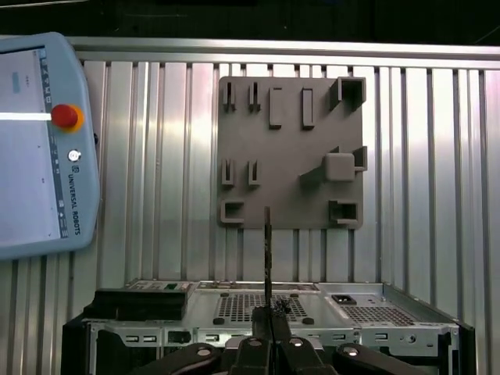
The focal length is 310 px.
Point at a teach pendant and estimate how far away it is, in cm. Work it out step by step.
Position in the image: (39, 149)
Edge pixels: (49, 33), (49, 253)
Size in the image = 253 - 33 = 220 px
Actual size ≈ 29.2 cm
Distance = focal length · actual size / size in the image = 310 · 29.2 / 220 = 41.1 cm
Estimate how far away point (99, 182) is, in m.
0.411
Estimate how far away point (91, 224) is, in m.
0.401
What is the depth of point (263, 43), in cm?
45.5
